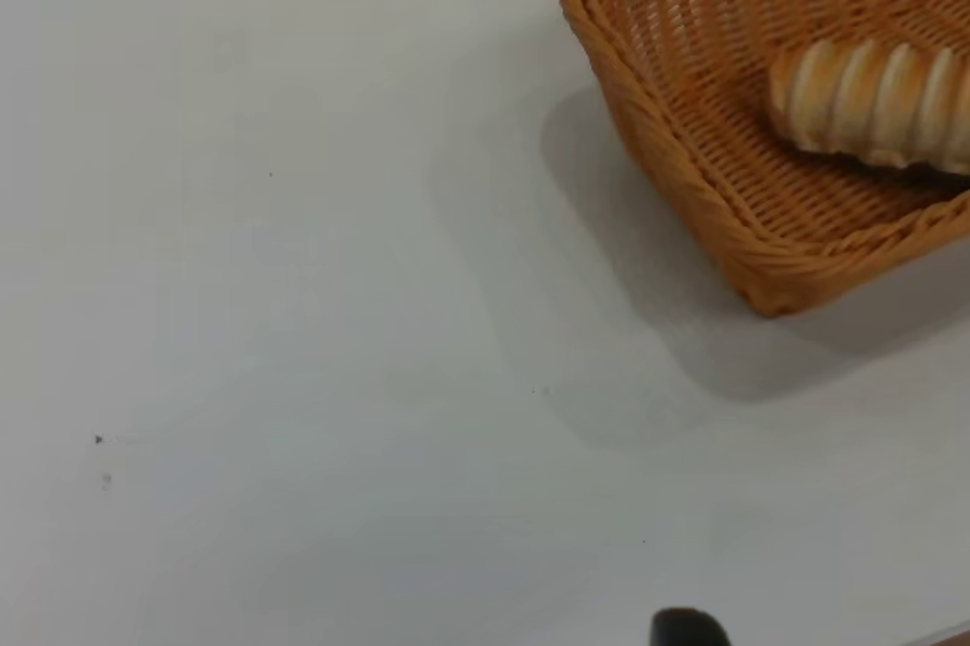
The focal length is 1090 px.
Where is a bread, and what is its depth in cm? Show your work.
Position in the image: (919, 106)
Opposite edges: (914, 164), (923, 52)
Size in the image = √((923 - 914)² + (164 - 52)²) = 112 px
Actual size ≈ 4.8 cm
Depth = focal length × actual size / size in the image = 1090 × 4.8 / 112 = 46.7 cm
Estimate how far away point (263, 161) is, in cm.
56.1
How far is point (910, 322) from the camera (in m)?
0.503
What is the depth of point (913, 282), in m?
0.513
